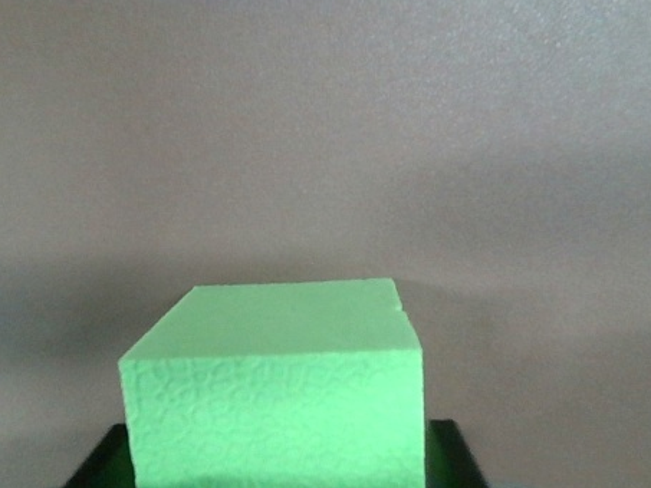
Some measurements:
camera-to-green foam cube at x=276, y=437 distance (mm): 109
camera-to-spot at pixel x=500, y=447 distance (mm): 173
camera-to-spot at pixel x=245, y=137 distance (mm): 158
